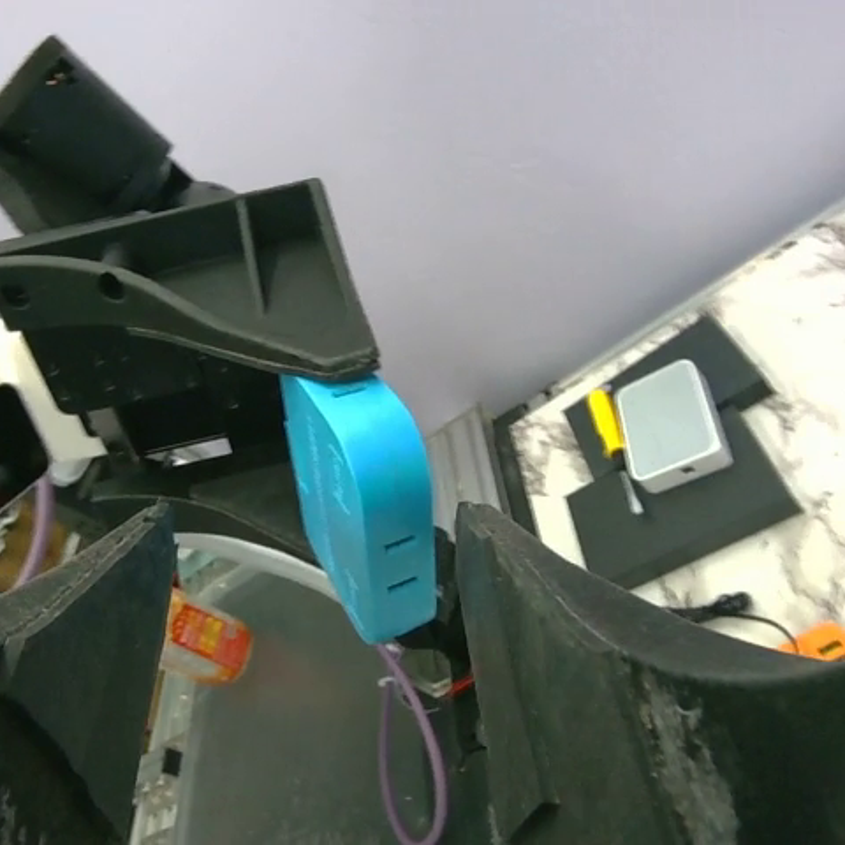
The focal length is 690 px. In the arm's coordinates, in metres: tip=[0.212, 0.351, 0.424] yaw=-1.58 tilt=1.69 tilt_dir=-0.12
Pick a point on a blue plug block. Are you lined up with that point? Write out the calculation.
Blue plug block: pixel (360, 456)
Spot straight below the gripper: (338, 531)
Error right in the picture ≈ 0.020 m
Error up in the picture ≈ -0.003 m
Picture right, in the arm's axes = (cos(yaw), sin(yaw)) = (cos(-1.58), sin(-1.58)) = (-0.009, -1.000)
Picture up, in the arm's axes = (-sin(yaw), cos(yaw)) = (1.000, -0.009)
Move = error right * picture right + error up * picture up = 0.020 * (-0.009, -1.000) + (-0.003) * (1.000, -0.009) = (-0.003, -0.020) m
Goal = tip + move = (0.212, 0.351) + (-0.003, -0.020) = (0.209, 0.331) m
Length of the move = sqrt((-0.003)^2 + (-0.020)^2) = 0.02022 m
Lined up (within 0.02 m)? 0.02022 >= 0.02, so no
